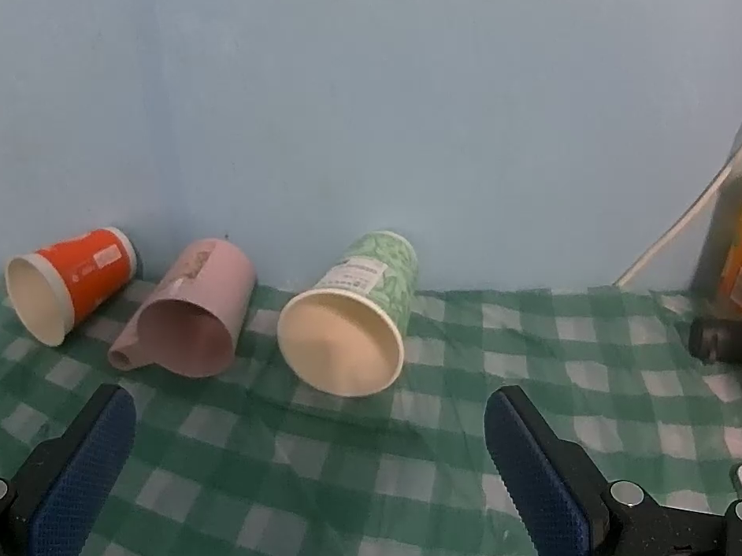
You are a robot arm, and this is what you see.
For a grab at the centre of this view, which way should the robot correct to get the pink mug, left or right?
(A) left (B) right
A
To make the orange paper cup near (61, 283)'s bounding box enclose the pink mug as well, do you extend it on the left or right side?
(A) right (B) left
A
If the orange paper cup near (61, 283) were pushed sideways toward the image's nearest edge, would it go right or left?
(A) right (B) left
B
